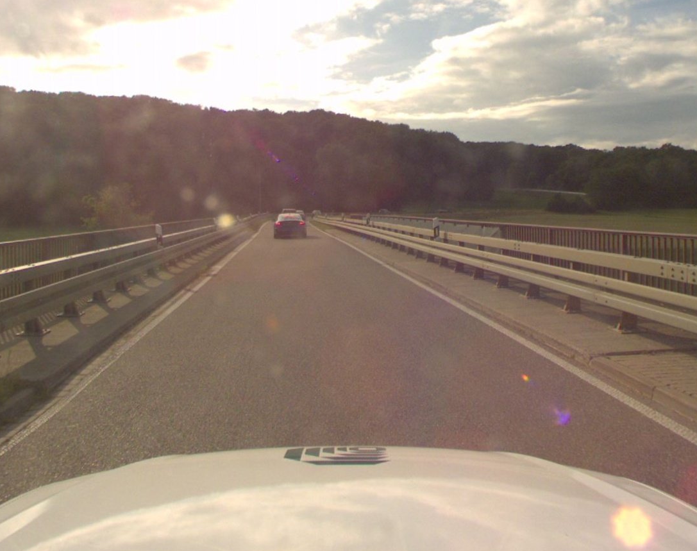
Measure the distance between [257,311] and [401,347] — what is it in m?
3.14

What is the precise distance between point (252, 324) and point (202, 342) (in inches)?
42.5

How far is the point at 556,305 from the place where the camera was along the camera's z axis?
27.3ft

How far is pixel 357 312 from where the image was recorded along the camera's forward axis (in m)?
8.64

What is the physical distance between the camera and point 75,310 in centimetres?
861

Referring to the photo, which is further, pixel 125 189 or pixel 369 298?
pixel 125 189

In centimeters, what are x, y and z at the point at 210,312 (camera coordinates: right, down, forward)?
(-199, 52, 894)

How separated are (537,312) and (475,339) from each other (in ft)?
4.38

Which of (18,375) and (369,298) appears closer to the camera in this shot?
(18,375)

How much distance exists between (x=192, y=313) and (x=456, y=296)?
4.11m

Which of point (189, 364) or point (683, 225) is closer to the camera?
point (189, 364)

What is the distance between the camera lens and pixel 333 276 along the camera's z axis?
43.7 ft

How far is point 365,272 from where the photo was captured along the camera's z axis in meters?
14.0

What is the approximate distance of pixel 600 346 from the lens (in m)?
6.04

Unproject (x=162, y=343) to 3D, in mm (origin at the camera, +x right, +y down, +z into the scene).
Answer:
(-2092, 747, 7021)

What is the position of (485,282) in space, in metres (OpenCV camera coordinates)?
(2.31, 0.11, 10.70)

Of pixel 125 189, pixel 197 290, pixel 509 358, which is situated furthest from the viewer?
pixel 125 189

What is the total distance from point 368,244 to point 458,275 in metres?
10.5

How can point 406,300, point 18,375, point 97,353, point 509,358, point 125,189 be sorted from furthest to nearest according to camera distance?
point 125,189, point 406,300, point 97,353, point 509,358, point 18,375

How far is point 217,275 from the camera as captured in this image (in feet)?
45.8

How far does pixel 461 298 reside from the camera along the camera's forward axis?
9738 millimetres

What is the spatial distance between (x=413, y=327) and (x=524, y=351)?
1.60 metres

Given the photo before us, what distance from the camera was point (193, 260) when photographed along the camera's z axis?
54.1 feet
